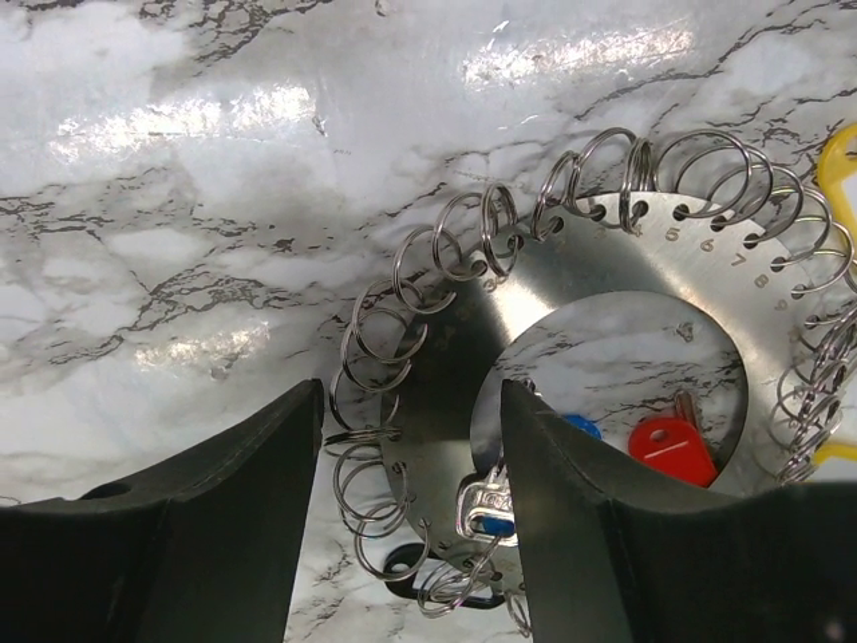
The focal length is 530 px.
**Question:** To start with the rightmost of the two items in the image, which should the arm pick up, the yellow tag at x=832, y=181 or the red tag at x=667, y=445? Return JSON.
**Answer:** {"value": "the yellow tag"}

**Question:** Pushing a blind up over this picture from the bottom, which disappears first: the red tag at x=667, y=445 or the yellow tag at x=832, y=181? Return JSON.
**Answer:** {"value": "the red tag"}

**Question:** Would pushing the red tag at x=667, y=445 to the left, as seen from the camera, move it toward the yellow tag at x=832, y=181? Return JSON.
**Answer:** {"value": "no"}

